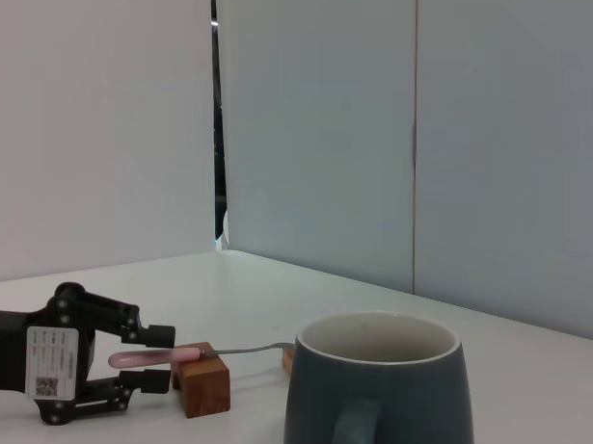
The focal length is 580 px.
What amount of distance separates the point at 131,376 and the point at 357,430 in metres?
0.214

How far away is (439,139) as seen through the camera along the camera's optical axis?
26.05 inches

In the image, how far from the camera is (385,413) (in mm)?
256

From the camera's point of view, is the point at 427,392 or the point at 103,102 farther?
the point at 103,102

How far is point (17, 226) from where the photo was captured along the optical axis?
802mm

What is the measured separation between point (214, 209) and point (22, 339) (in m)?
0.630

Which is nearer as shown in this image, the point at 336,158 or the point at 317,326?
the point at 317,326

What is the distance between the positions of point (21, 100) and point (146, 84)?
0.592 feet

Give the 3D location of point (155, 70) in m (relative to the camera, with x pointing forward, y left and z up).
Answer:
(0.906, 0.216, 0.233)

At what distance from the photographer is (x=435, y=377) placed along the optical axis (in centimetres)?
25.8

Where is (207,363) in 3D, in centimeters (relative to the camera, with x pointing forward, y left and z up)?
(40.9, 6.2, -9.9)

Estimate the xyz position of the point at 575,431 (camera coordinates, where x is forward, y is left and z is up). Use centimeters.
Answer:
(37.4, -17.8, -13.4)

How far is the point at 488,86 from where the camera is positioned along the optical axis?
607 mm

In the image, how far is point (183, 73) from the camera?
3.074 ft

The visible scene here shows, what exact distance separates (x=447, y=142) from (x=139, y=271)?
471 millimetres

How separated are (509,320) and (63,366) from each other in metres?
0.438

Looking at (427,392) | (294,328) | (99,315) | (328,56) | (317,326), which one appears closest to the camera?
(427,392)

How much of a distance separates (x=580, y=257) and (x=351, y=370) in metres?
0.384

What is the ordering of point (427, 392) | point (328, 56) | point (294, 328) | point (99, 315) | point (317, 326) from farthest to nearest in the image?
point (328, 56) → point (294, 328) → point (99, 315) → point (317, 326) → point (427, 392)

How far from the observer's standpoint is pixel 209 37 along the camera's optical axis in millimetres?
962

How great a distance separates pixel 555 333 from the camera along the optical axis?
568mm

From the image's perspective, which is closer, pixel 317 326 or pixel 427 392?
pixel 427 392

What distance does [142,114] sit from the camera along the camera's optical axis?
0.899 meters
